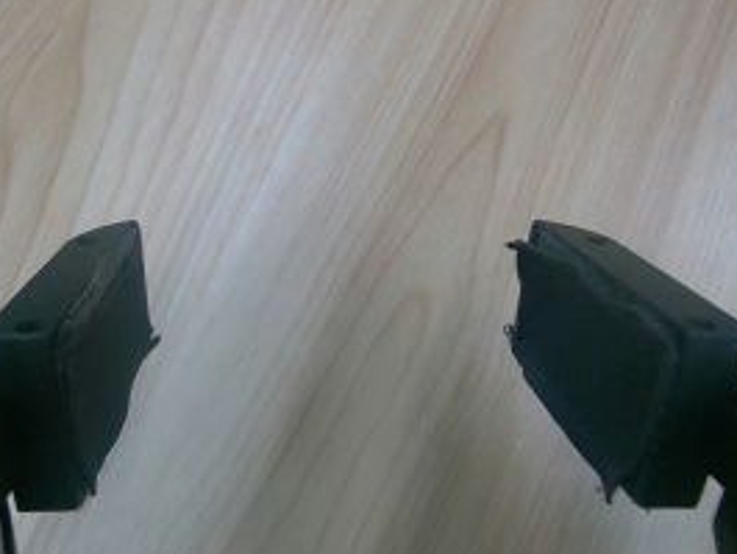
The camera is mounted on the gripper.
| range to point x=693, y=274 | 13.7 centimetres |
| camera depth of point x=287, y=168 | 15.3 centimetres |
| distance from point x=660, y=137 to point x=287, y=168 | 8.8 centimetres |
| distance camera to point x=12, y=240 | 15.3 centimetres |
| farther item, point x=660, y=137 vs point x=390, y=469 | point x=660, y=137 |
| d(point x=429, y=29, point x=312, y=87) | 3.5 centimetres |
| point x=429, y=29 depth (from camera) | 16.4 centimetres |
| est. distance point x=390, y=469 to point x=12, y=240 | 11.5 centimetres |
